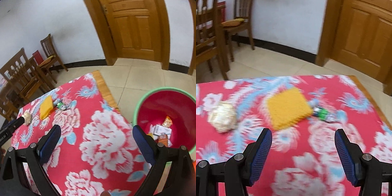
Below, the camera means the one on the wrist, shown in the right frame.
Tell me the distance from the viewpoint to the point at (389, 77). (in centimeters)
119.4
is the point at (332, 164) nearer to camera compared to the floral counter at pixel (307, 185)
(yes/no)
no
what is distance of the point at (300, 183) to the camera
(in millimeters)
183
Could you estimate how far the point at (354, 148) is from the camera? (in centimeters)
8.2
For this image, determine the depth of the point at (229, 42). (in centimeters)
133.2
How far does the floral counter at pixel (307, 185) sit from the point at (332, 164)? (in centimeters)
5.9
